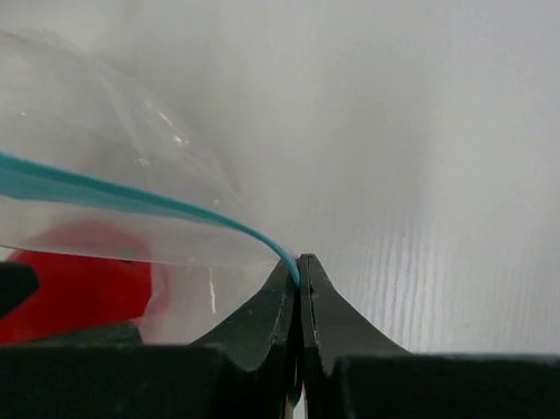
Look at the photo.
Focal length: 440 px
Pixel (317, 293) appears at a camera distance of 10.6 centimetres.
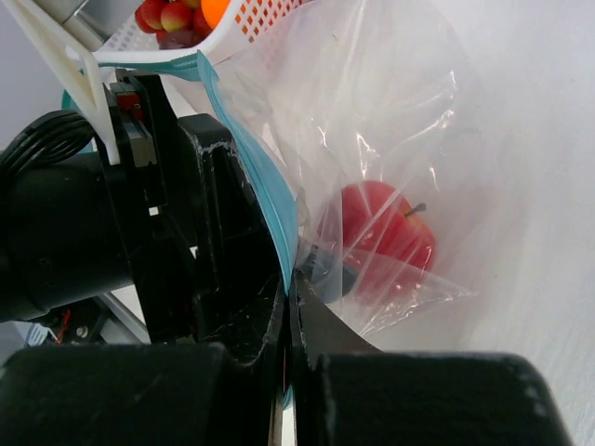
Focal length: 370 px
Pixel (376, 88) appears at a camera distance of 32.6 centimetres.
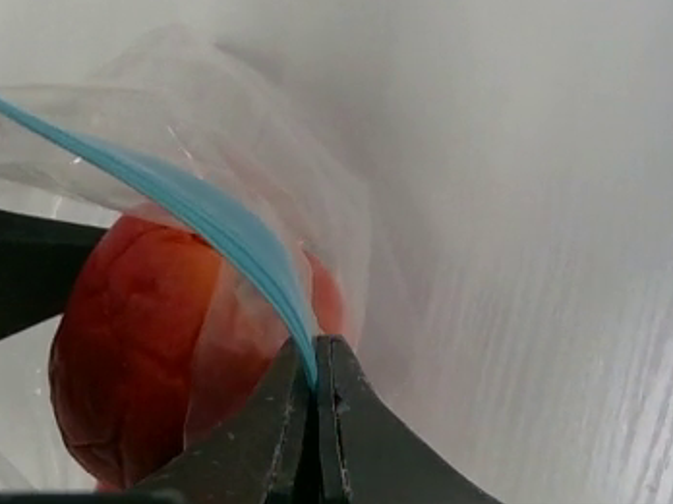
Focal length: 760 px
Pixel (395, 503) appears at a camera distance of 7.4 centimetres.
